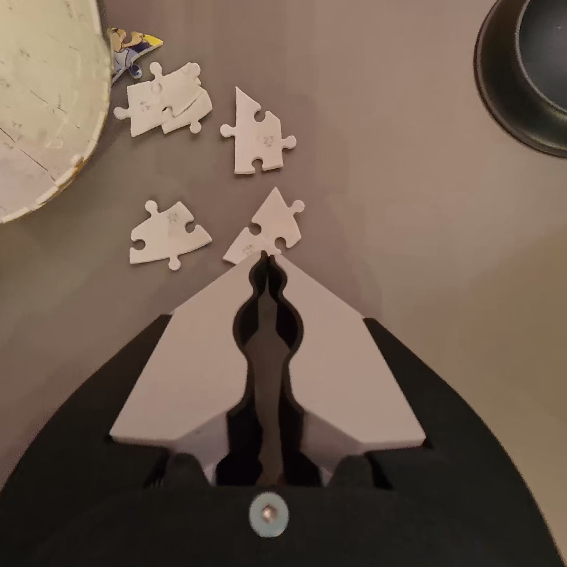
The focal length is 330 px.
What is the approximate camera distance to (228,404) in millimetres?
69

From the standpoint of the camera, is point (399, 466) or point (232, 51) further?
point (232, 51)

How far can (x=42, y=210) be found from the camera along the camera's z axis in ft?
0.531

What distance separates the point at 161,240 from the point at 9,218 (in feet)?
0.191

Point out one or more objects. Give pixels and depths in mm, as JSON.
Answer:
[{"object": "grey table", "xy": [386, 191], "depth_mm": 156}]

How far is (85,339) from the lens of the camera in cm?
15.7

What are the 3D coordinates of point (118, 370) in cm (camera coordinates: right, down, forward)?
(-3.9, 2.1, 7.6)

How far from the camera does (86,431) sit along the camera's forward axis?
6.3cm

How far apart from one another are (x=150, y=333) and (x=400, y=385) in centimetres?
6.4

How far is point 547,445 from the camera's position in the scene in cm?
14.7

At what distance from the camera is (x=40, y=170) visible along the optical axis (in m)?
0.135

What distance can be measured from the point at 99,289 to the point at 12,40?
0.111 m

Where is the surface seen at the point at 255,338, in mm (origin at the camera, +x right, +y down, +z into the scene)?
(-14, 26, 155)

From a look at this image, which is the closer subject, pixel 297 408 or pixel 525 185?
pixel 297 408

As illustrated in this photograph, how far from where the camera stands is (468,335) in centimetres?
15.1

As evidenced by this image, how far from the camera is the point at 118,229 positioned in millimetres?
160

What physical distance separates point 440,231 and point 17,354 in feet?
0.695
